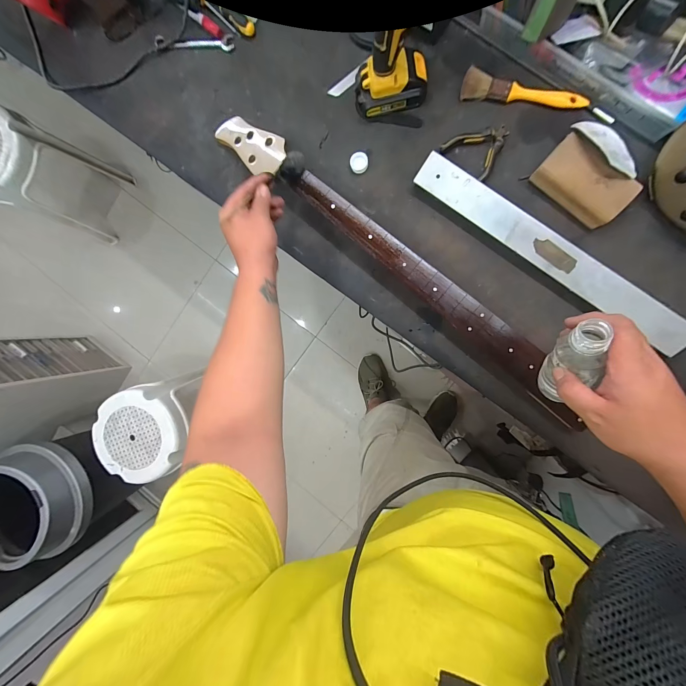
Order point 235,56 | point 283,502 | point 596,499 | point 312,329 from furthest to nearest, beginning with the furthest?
point 312,329 > point 596,499 > point 235,56 > point 283,502

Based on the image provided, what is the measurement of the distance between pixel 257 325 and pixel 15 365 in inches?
50.14

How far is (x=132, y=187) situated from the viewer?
1.314m

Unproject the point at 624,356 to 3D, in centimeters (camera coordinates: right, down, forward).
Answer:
(25.8, 1.2, 26.7)

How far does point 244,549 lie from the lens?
0.219 m

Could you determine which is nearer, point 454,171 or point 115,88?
point 454,171

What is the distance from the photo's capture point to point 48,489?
2.929 feet

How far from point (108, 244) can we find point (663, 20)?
1.818 m

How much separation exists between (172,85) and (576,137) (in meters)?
0.697

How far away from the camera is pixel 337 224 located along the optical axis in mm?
489

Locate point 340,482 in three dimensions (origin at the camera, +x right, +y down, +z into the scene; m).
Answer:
(-0.010, 0.614, 1.277)

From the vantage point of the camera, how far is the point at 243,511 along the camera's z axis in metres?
0.245

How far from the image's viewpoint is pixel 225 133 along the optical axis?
52.5 centimetres

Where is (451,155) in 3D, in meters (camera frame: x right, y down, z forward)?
(0.184, -0.318, 0.493)

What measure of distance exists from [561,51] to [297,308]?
1043 mm

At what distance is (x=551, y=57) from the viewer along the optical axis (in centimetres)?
44.0

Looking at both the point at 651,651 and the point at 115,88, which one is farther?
the point at 115,88

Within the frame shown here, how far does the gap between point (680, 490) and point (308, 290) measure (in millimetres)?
1164

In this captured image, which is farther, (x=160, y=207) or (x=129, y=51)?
(x=160, y=207)

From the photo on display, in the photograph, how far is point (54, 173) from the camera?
131.3 cm

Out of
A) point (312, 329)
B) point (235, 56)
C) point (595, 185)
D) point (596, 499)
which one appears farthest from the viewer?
point (312, 329)

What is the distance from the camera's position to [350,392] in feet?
4.341

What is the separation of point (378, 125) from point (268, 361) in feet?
1.498
